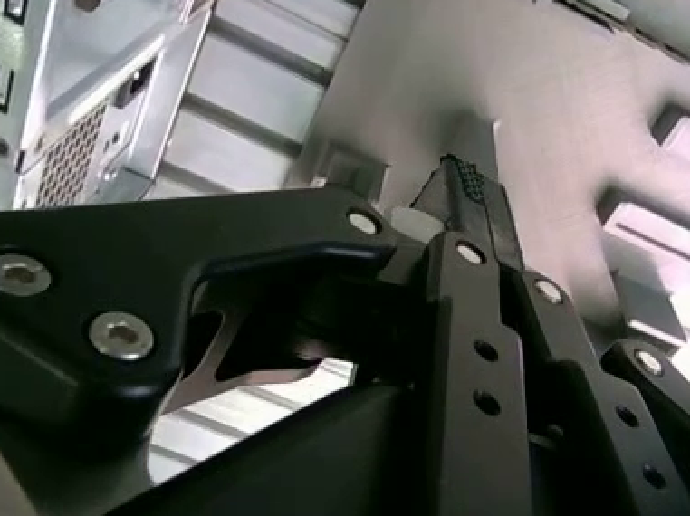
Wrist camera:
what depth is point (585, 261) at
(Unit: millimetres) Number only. 357
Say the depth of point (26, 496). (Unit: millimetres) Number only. 71
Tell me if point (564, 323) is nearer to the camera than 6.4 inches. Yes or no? yes
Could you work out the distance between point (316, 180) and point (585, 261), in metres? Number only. 0.147
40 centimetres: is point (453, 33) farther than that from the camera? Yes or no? no
